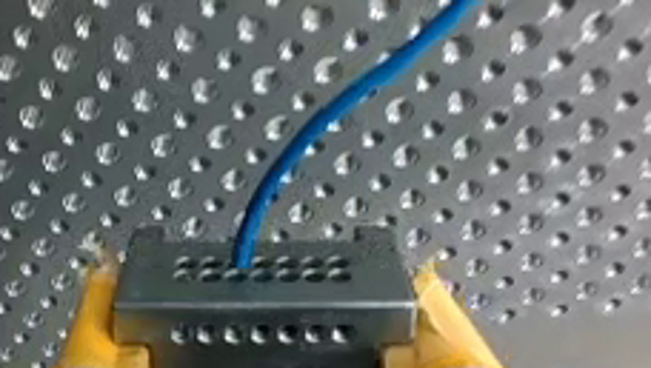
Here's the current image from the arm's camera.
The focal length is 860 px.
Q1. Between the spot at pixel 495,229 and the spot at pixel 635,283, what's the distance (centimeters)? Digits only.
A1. 6.6

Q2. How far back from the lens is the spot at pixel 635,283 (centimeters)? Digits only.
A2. 34.7

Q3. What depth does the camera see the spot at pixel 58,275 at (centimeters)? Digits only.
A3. 33.5

